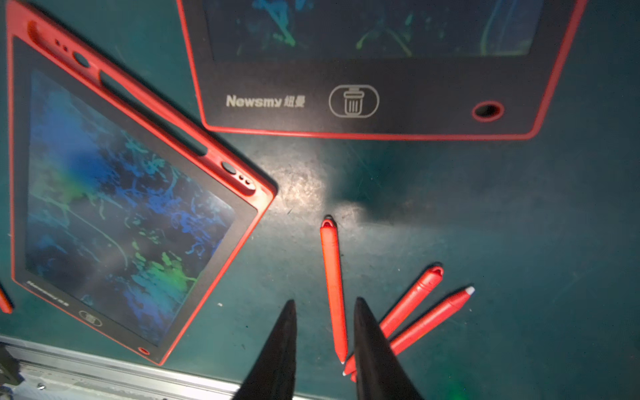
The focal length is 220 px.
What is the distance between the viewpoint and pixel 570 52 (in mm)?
81

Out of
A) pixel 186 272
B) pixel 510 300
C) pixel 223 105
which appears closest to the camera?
pixel 223 105

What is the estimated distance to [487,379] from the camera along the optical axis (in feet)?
0.513

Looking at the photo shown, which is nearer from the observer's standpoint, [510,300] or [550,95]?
[550,95]

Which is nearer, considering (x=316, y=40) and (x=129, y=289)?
(x=316, y=40)

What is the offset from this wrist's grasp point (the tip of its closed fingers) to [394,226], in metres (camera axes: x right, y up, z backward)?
(0.035, 0.033, -0.025)

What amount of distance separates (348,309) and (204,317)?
0.115 meters

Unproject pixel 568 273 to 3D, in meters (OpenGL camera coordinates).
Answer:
(0.129, -0.041, -0.116)

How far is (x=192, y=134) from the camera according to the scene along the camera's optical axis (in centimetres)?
11.3

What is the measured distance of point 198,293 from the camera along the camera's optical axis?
166mm

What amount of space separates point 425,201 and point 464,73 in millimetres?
53

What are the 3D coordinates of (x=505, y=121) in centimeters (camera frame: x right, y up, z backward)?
(7.7, 2.6, -9.2)

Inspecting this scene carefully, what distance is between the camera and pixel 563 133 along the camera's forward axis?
92mm

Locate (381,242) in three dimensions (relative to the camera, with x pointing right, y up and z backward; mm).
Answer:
(35, -27, -125)

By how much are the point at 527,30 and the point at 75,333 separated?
0.388m

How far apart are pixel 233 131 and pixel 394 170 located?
0.264 ft

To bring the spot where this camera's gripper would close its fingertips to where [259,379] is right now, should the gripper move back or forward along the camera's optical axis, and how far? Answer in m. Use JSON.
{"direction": "back", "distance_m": 0.030}

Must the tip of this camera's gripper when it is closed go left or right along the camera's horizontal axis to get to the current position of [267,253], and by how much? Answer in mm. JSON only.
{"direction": "left", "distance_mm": 38}

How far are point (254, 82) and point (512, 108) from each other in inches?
4.26

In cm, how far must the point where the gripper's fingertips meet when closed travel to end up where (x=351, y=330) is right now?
7.7

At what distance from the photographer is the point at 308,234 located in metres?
0.130

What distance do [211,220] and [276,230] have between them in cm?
4.0

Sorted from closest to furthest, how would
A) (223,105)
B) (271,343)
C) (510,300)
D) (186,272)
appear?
1. (271,343)
2. (223,105)
3. (510,300)
4. (186,272)

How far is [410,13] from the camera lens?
8.3 cm

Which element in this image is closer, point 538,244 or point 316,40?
point 316,40

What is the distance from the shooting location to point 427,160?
0.104 metres

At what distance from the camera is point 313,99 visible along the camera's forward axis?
10.0cm
